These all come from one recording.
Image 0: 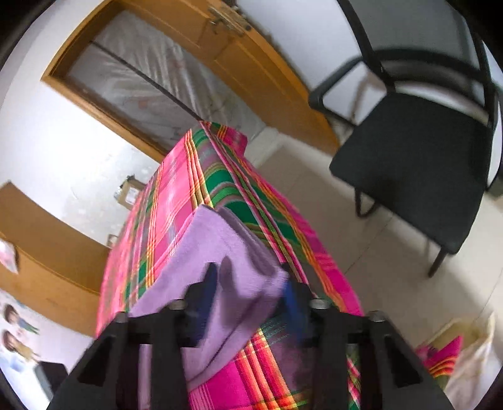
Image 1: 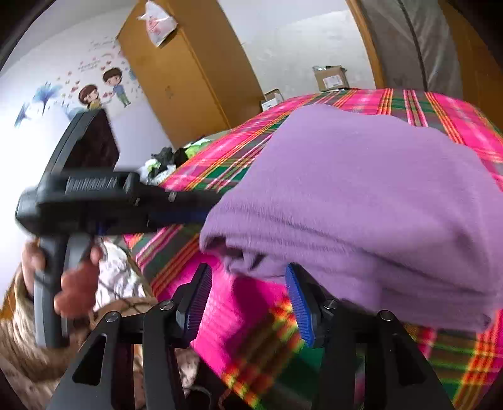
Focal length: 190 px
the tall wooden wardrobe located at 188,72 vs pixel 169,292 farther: the tall wooden wardrobe located at 188,72
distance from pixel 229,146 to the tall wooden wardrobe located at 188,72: 1062 millimetres
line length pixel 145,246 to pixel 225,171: 185 millimetres
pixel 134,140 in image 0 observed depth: 1156 millimetres
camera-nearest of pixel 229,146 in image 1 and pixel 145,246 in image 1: pixel 145,246 in image 1
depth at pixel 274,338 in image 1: 107 millimetres
